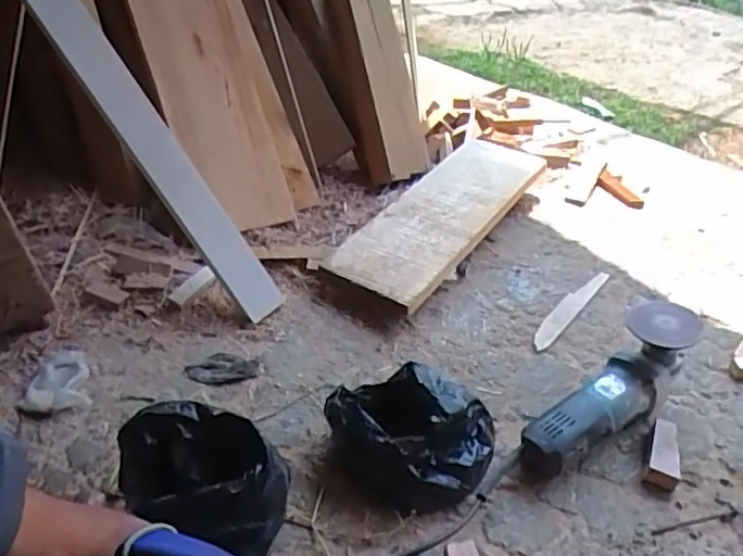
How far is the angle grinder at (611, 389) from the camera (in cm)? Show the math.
Opposite edges: (688, 308), (538, 476)
Actual size: about 26.9 cm
Size in pixels = sqrt((688 - 538)^2 + (476 - 308)^2) = 225 px
Focal length: about 630 px
Depth = focal length * actual size / size in pixels = 630 * 26.9 / 225 = 75.3 cm
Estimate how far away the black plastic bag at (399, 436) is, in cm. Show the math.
Opposite edges: (332, 433), (495, 433)
Actual size: about 18.4 cm
Size in pixels = 495 - 332 = 163 px
Depth = focal length * actual size / size in pixels = 630 * 18.4 / 163 = 71.1 cm
